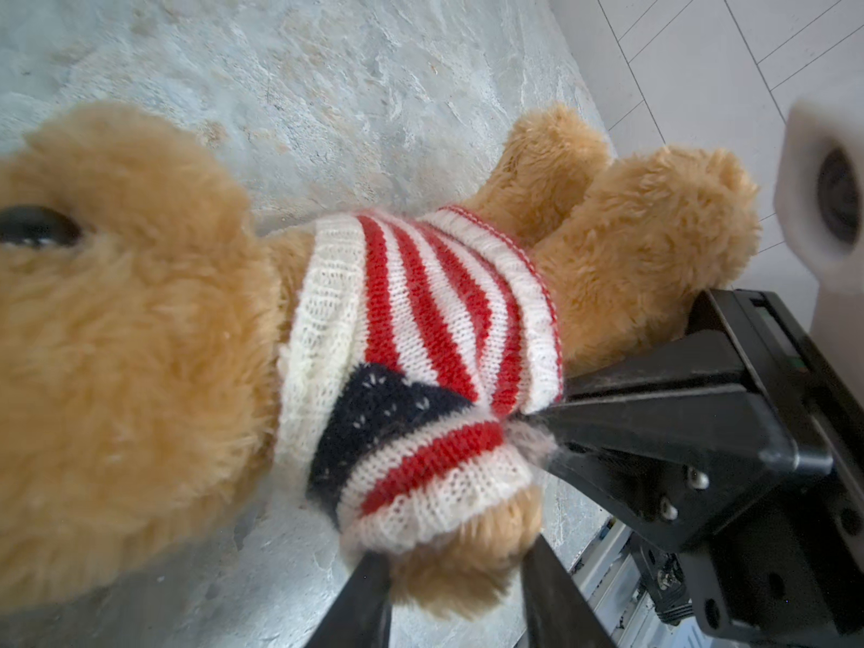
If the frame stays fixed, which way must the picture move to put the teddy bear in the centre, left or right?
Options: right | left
right
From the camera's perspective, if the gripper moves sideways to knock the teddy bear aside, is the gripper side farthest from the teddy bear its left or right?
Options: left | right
right
